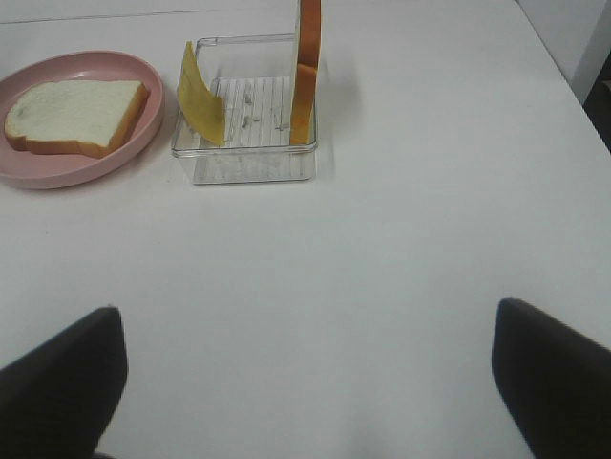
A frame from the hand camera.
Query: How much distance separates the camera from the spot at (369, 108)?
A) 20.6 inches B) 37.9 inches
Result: A) 20.6 inches
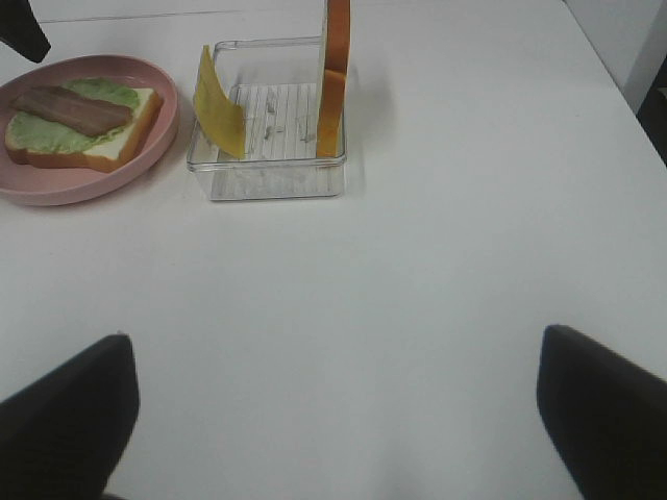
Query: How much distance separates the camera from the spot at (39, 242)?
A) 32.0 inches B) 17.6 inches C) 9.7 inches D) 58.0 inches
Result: B) 17.6 inches
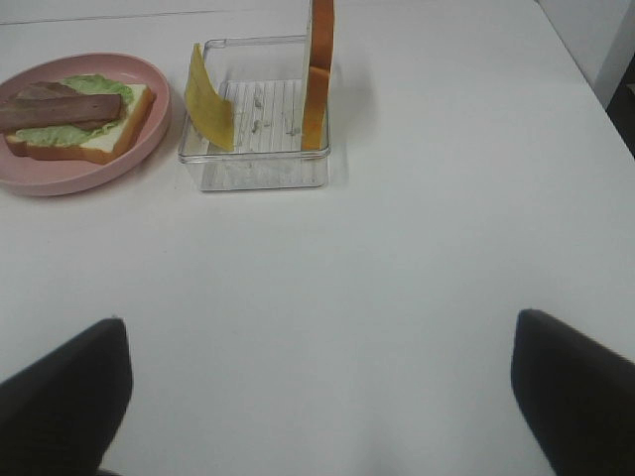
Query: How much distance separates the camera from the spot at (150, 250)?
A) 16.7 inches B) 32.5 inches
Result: A) 16.7 inches
